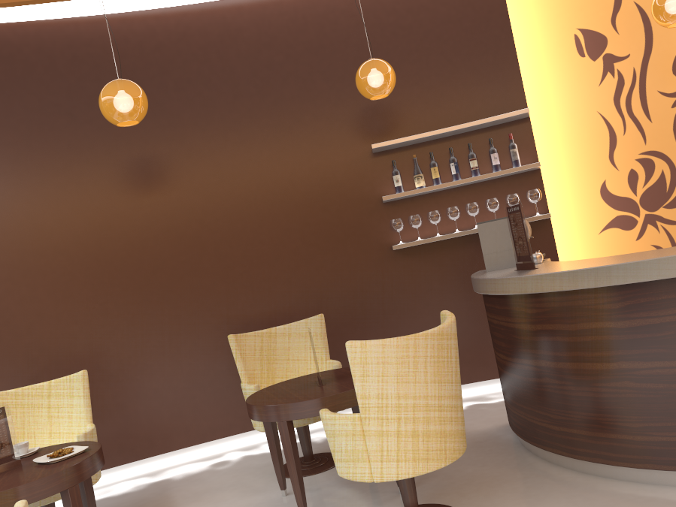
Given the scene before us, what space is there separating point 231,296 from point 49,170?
5.87ft

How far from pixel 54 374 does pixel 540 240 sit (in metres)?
4.13

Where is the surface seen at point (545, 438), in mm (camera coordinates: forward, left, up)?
(3720, -1167, -1040)

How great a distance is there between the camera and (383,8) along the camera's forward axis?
5825 mm

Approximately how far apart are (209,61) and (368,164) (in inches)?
64.2

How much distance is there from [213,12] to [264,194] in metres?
1.63

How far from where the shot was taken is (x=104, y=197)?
555 centimetres

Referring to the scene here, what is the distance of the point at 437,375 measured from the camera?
9.96 ft

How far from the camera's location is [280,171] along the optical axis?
19.1 ft

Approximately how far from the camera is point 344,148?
19.2ft

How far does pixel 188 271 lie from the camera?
5.67 m

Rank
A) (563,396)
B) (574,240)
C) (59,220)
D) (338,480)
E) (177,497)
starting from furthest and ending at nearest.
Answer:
(574,240), (59,220), (177,497), (338,480), (563,396)

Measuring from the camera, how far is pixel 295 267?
581cm

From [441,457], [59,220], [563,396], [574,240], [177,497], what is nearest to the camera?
[441,457]

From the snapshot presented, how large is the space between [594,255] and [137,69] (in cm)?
441

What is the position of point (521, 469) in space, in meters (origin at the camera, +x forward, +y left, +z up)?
(3.77, -1.05, -1.23)

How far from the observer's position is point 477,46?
5.69 m

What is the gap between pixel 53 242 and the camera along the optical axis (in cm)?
541

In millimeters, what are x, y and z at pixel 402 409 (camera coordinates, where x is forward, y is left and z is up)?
(2966, -289, -699)

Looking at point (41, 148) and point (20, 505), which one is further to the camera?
point (41, 148)

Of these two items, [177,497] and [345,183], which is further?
[345,183]

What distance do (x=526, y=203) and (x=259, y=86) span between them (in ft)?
8.23

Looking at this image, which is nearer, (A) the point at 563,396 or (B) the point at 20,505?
(B) the point at 20,505
